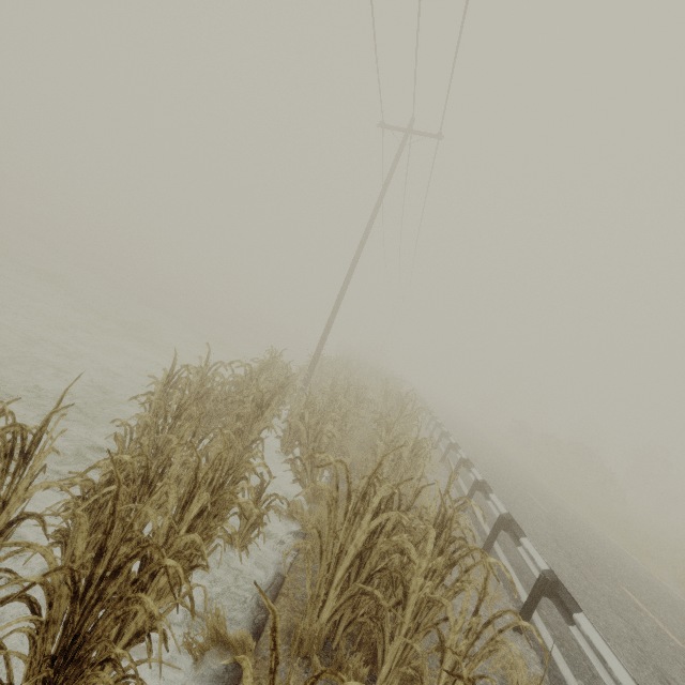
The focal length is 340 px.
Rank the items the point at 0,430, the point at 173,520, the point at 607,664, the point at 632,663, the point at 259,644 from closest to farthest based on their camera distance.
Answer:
1. the point at 0,430
2. the point at 173,520
3. the point at 259,644
4. the point at 607,664
5. the point at 632,663

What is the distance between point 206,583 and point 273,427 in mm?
2237

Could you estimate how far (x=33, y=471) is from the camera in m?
2.57

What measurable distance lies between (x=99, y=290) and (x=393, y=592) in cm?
1892

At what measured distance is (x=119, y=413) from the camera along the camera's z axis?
261 inches

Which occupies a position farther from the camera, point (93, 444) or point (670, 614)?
point (670, 614)

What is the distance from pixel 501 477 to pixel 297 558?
12.7 m

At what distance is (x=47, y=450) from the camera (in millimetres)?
2566

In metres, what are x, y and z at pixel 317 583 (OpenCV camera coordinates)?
(-0.25, 2.38, 3.38)

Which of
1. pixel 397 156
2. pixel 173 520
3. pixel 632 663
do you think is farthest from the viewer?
pixel 397 156

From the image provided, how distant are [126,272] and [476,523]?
3065 cm

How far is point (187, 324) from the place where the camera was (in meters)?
18.3

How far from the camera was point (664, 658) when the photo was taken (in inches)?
229

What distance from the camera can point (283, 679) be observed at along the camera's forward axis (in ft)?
9.66

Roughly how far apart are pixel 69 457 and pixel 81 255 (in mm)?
27532

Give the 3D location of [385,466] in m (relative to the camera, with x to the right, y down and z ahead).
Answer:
(0.88, 2.52, 6.97)

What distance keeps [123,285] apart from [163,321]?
758 cm

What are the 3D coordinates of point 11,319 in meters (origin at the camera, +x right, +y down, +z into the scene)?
(-8.28, -0.58, 8.56)

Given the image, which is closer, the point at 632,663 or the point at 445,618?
the point at 445,618

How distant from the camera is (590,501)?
778 inches

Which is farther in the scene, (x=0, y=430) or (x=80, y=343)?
(x=80, y=343)

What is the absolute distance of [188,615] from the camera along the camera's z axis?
3.50 metres
